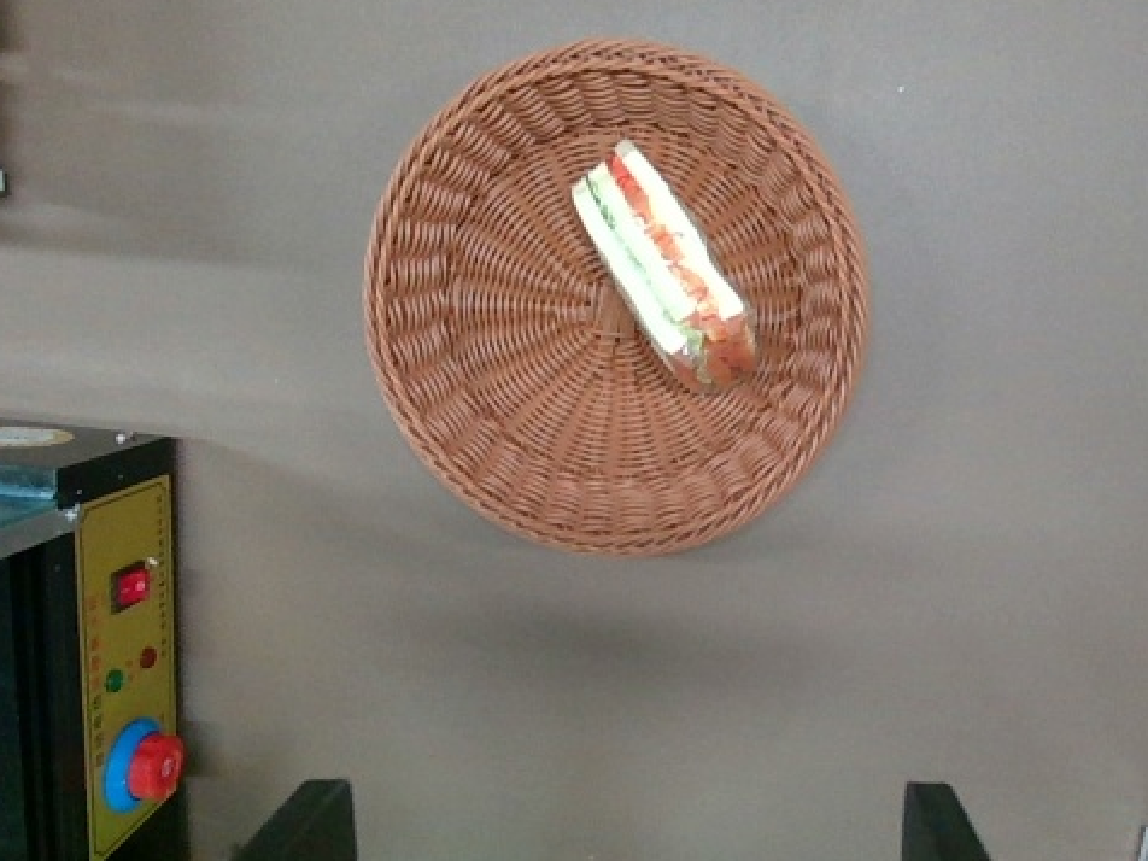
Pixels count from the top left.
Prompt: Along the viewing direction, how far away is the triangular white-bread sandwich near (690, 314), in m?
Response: 0.470 m

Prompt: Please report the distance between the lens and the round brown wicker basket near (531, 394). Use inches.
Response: 23.5 in

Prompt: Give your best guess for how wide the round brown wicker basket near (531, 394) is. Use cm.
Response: 29.0 cm

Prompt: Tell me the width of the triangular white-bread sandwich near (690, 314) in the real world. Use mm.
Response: 50 mm

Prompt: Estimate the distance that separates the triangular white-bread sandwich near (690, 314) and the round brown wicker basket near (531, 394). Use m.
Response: 0.165 m

